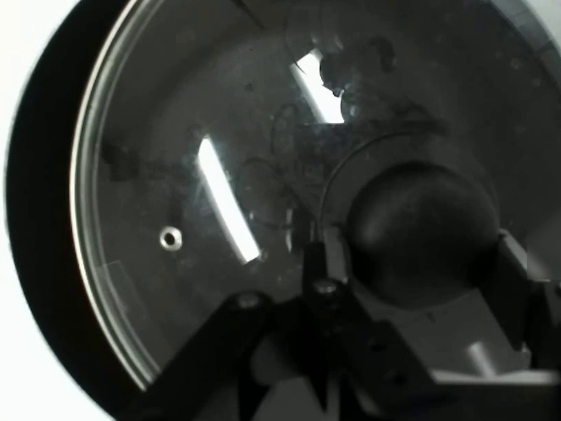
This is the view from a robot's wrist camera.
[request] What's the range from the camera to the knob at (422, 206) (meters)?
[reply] I'd say 0.156 meters.
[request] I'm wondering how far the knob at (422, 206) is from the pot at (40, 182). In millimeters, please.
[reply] ~164 millimeters
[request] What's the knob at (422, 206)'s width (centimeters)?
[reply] About 4.3 centimeters across.
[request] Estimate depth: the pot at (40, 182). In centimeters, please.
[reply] That's 21.8 centimeters.
